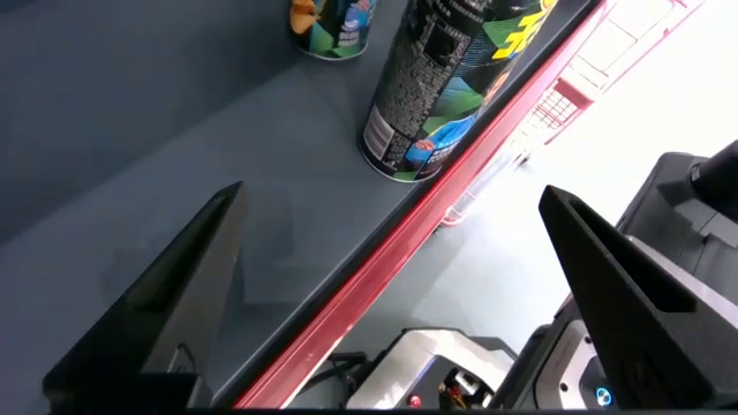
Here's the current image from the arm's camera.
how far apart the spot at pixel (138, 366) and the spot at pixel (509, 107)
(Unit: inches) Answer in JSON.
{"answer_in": 13.0}

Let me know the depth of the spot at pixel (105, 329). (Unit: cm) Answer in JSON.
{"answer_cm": 7.6}

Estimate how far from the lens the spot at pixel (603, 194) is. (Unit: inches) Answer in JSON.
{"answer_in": 65.6}

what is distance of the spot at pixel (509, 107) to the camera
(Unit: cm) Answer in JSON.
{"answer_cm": 33.0}

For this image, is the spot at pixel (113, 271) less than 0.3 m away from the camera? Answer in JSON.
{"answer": true}

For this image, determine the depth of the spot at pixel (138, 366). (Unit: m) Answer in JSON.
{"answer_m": 0.069}

